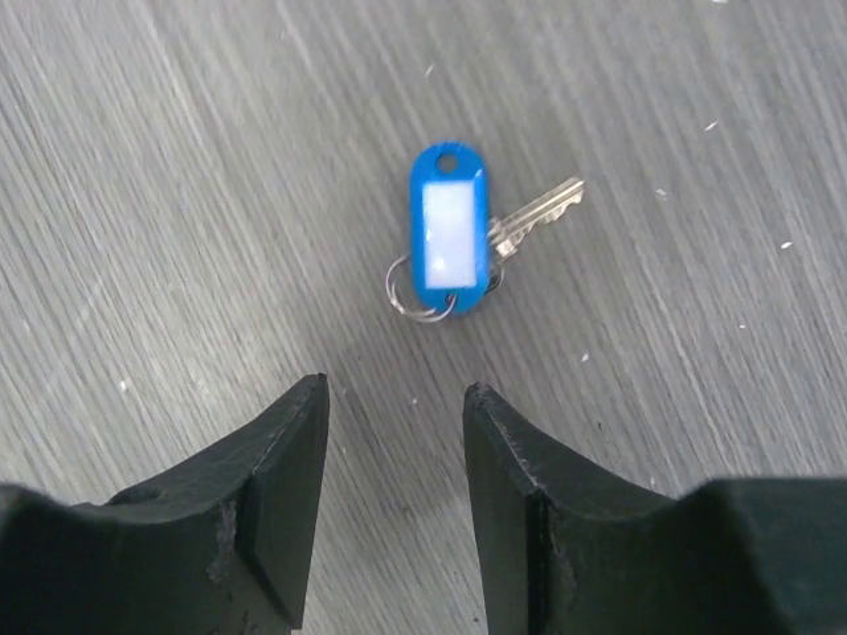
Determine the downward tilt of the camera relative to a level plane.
85°.

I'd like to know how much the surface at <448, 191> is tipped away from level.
4°.

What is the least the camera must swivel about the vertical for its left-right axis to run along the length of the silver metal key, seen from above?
38°.

